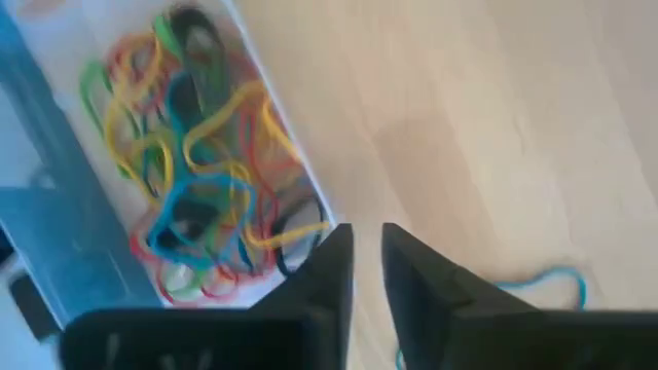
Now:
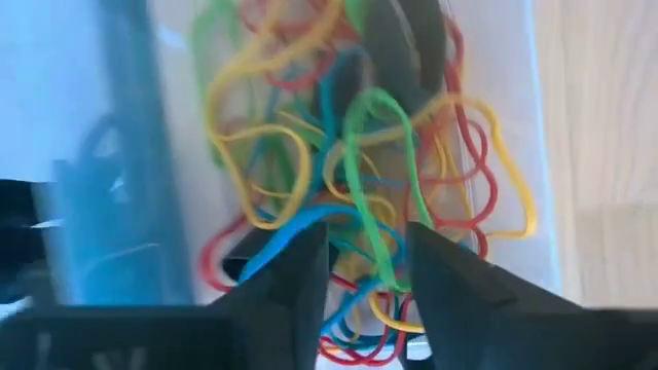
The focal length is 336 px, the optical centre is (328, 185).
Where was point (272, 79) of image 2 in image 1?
[139, 107]
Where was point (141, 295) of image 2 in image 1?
[96, 275]
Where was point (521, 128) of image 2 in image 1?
[312, 91]
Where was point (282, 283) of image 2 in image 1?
on the gripper
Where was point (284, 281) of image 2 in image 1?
on the gripper
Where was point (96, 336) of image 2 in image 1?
on the gripper
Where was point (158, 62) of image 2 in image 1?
[65, 116]
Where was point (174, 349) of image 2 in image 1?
on the gripper
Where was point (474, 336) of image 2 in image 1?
on the gripper
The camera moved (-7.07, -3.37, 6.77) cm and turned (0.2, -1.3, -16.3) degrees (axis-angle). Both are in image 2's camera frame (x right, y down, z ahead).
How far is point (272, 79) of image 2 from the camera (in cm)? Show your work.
In image 1: (139, 107)
Lens distortion: small
Corrected for the turn = (139, 107) rotated by (-0.2, 1.3, 16.3) degrees = (178, 61)
Parallax in x = 178 - 272 = -94 px
Pixels from centre = 178 - 328 = -150 px
Depth = (focal length · move right - pixels from centre · move ahead) / parallax = (336 · (-7.07) - (-150) · 6.77) / (-94) = (-2375.52 - (-1015.5)) / (-94) = -1360.02 / (-94) = 14.5 cm
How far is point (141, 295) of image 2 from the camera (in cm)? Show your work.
In image 1: (96, 275)
Lens distortion: small
Corrected for the turn = (96, 275) rotated by (-0.2, 1.3, 16.3) degrees = (91, 208)
Parallax in y = 208 - 295 = -87 px
Pixels from centre = 208 - 185 = 23 px
Depth = (focal length · move down - pixels from centre · move ahead) / parallax = (336 · (-3.37) - 23 · 6.77) / (-87) = (-1132.32 - 155.71) / (-87) = -1288.03 / (-87) = 14.8 cm
